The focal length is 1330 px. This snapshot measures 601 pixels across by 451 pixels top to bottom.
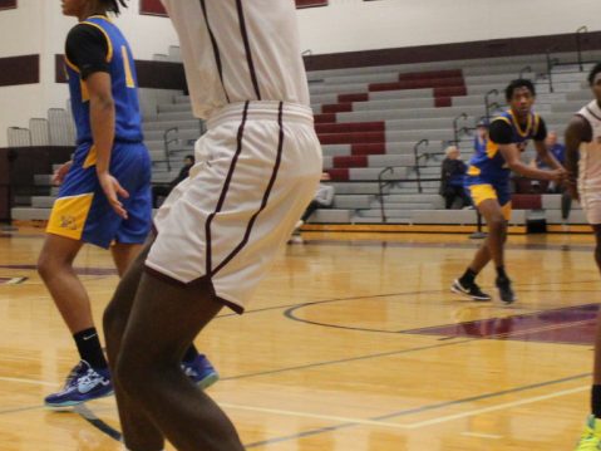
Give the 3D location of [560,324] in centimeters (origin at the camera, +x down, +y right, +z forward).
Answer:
(60, 159, 825)

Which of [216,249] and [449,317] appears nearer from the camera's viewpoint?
[216,249]

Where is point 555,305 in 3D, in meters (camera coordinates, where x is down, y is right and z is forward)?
(0.56, 1.79, 9.46)

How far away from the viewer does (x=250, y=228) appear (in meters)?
2.99

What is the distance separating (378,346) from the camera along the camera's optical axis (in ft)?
24.2

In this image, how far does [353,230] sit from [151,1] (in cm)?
828

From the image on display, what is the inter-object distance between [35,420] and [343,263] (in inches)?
382

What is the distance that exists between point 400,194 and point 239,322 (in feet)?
47.1

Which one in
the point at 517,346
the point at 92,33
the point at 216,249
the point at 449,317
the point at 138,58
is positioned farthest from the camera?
the point at 138,58

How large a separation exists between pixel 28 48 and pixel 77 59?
73.0 ft

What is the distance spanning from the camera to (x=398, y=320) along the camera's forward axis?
343 inches

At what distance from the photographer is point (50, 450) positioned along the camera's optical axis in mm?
4647

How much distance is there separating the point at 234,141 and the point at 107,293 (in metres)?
8.16

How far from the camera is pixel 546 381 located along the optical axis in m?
6.03

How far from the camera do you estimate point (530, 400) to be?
218 inches

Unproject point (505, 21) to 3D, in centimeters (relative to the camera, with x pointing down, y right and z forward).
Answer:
(-382, 384, 2489)

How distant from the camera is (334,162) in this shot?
2448 cm

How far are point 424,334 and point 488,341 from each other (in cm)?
49

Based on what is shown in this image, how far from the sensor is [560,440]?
186 inches

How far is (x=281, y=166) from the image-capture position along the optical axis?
3.00 metres

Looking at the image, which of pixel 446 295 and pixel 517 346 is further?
pixel 446 295

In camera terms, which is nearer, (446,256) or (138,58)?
(446,256)

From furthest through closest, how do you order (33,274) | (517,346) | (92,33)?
(33,274) > (517,346) > (92,33)
